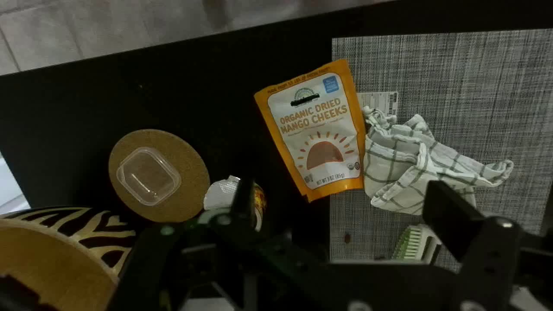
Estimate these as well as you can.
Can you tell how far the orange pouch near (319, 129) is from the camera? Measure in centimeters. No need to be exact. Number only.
47
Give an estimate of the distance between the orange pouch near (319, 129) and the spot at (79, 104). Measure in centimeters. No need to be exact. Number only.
40
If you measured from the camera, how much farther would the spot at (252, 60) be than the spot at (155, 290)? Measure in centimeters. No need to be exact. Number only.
38
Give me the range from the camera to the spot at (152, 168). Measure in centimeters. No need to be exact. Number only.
53
